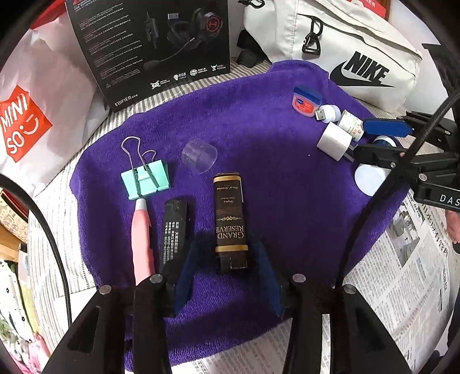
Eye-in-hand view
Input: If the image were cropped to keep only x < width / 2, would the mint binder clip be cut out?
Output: no
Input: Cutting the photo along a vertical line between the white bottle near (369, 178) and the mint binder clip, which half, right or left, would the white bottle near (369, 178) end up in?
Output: right
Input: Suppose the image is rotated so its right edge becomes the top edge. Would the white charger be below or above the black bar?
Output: above
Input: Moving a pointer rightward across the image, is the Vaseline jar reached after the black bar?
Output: yes
